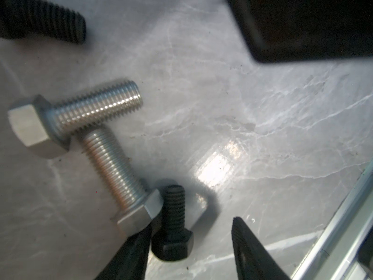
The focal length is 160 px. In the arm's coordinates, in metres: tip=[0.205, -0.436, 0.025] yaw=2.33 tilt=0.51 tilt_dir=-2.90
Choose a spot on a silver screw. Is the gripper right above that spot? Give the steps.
Silver screw: pixel (117, 174)
Where the gripper would land: (191, 228)
Gap right in the picture ≈ -0.040 m
Gap up in the picture ≈ 0.034 m
Picture right, in the arm's axes = (cos(yaw), sin(yaw)) = (cos(2.33), sin(2.33)) = (-0.688, 0.725)
Picture up, in the arm's axes = (-sin(yaw), cos(yaw)) = (-0.725, -0.688)
Move = gap right * picture right + gap up * picture up = -0.040 * (-0.688, 0.725) + 0.034 * (-0.725, -0.688) = (0.003, -0.052) m
Goal = tip + move = (0.205, -0.436) + (0.003, -0.052) = (0.208, -0.488) m
Length of the move = sqrt(0.003^2 + (-0.052)^2) = 0.052 m
Lined up (within 0.02 m)? 0.052 >= 0.02, so no
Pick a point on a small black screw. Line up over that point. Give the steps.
Small black screw: pixel (172, 225)
Where the gripper would land: (191, 228)
Gap right in the picture ≈ -0.012 m
Gap up in the picture ≈ 0.005 m
Picture right, in the arm's axes = (cos(yaw), sin(yaw)) = (cos(2.33), sin(2.33)) = (-0.688, 0.725)
Picture up, in the arm's axes = (-sin(yaw), cos(yaw)) = (-0.725, -0.688)
Move = gap right * picture right + gap up * picture up = -0.012 * (-0.688, 0.725) + 0.005 * (-0.725, -0.688) = (0.005, -0.012) m
Goal = tip + move = (0.205, -0.436) + (0.005, -0.012) = (0.210, -0.448) m
Length of the move = sqrt(0.005^2 + (-0.012)^2) = 0.013 m
Lined up before moving (within 0.02 m)? 0.013 < 0.02, so yes
